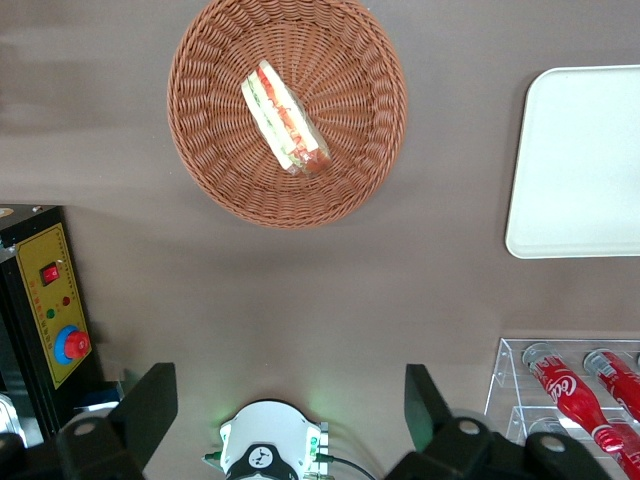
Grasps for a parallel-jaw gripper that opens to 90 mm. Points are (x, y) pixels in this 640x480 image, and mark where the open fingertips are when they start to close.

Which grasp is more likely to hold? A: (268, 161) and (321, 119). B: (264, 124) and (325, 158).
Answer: A

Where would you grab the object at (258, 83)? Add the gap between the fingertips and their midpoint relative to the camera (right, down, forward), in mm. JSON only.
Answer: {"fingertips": [[262, 159], [314, 104]], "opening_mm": 87, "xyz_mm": [-39, -128, 440]}

